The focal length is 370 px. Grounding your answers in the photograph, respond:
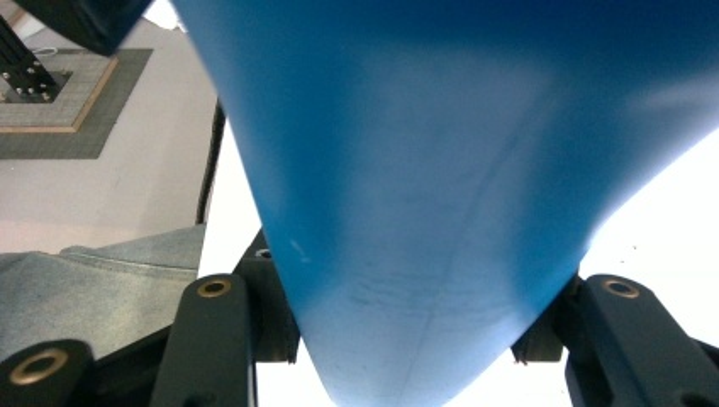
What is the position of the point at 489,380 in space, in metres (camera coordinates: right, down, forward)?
(0.071, 0.097, 0.201)

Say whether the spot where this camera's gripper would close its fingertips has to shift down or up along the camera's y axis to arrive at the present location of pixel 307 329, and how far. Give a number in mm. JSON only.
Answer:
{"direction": "down", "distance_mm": 21}

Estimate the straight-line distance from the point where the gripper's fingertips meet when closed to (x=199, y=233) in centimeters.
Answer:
32.7

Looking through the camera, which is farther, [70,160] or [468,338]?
[70,160]

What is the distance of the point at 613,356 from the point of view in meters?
0.057

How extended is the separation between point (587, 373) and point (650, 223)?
0.856 ft

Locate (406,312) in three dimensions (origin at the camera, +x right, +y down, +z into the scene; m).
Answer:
(0.008, 0.019, 0.065)

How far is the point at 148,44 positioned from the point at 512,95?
186.3 centimetres

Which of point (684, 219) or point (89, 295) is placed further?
point (89, 295)

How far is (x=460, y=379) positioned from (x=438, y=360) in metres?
0.017

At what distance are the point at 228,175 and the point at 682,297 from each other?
319mm

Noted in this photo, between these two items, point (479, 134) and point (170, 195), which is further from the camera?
point (170, 195)

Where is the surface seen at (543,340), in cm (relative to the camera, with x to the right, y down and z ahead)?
(4.0, 3.0, 7.9)

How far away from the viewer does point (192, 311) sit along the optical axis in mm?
64

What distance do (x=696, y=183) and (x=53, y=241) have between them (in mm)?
1296

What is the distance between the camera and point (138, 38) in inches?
61.42

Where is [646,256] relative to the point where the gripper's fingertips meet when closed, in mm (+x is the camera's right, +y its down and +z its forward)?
(186, 30, 136)

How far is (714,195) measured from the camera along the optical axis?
0.922 ft

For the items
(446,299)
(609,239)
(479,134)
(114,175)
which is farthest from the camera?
(114,175)

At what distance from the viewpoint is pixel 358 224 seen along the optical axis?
0.164ft

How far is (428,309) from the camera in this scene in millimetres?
64

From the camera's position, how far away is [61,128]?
1.217 m

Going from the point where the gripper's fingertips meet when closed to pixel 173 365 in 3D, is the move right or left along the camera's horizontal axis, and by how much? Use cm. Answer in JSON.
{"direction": "left", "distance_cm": 3.5}

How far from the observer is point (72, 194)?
1073mm

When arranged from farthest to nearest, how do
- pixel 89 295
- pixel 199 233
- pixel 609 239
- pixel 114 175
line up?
pixel 114 175 > pixel 199 233 > pixel 89 295 > pixel 609 239

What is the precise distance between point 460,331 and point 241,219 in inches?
8.39

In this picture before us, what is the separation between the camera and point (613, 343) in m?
0.058
